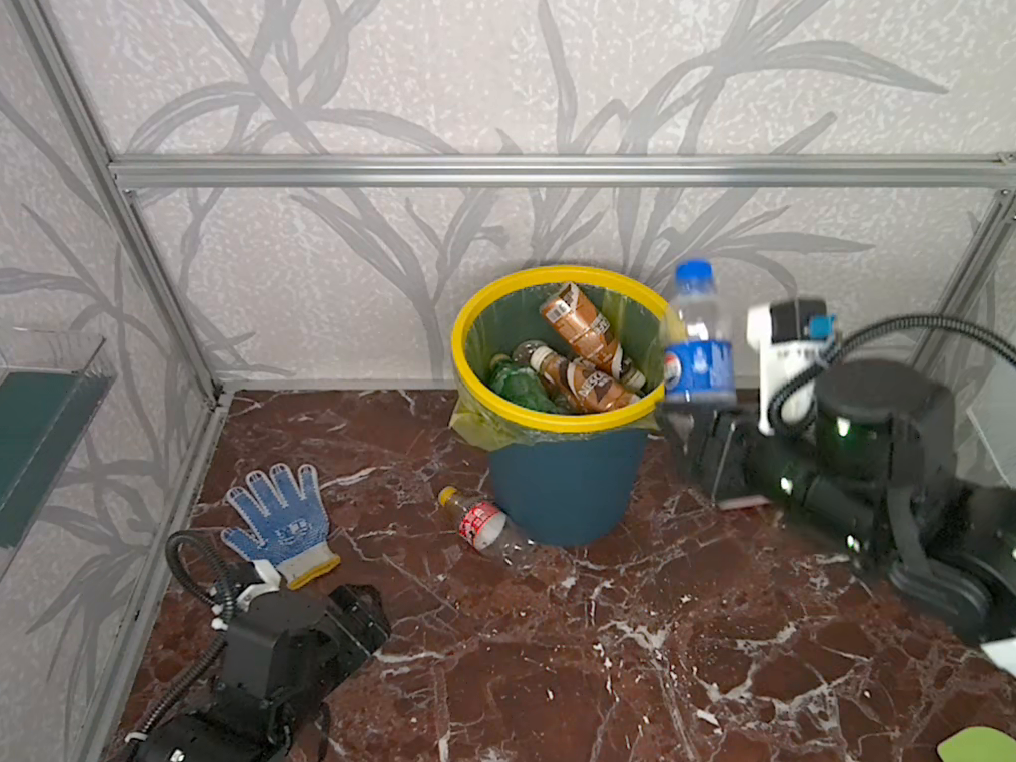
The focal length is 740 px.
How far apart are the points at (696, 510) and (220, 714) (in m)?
0.726
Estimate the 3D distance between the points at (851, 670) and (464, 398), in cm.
59.1
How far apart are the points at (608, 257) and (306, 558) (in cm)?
61.4
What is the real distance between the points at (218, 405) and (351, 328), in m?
0.273
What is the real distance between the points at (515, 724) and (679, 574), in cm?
30.5
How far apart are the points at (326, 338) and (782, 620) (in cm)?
82.0
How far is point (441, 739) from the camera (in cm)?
86.9
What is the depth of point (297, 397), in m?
1.234
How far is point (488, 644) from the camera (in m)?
0.949
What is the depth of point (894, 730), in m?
0.875
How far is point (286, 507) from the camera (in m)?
1.079
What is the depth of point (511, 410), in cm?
80.2
